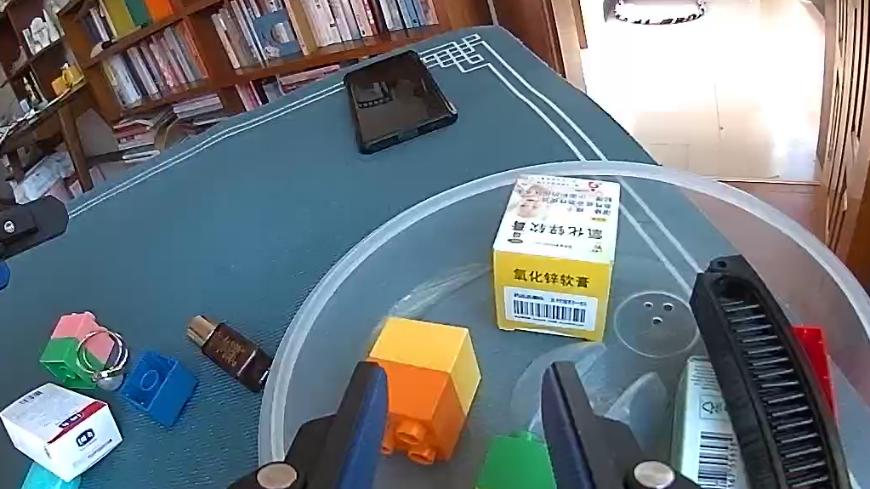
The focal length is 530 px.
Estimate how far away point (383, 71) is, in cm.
47.6
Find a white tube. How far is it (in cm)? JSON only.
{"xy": [707, 429], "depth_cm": 14.2}
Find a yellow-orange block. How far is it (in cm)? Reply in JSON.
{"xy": [427, 373], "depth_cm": 17.1}
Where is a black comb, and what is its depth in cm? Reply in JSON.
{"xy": [771, 395], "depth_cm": 13.1}
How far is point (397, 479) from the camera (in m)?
0.176
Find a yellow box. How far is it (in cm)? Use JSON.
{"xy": [556, 269], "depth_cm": 18.5}
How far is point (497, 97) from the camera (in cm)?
39.5
